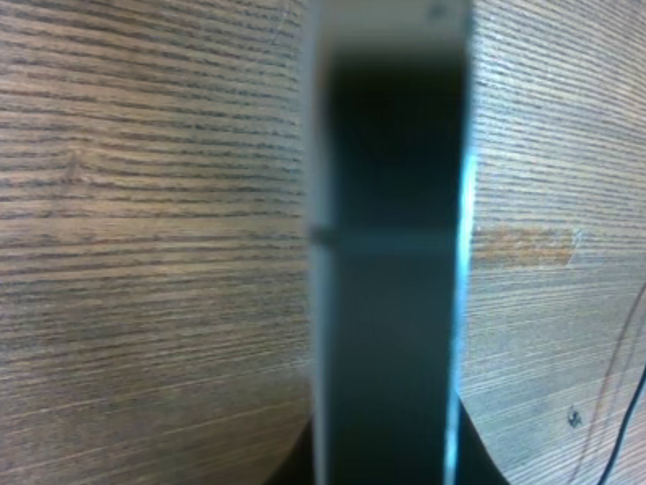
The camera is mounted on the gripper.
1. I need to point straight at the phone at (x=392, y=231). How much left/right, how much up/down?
0.1 centimeters right, then 4.9 centimeters up
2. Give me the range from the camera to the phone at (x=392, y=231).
4.8 centimeters
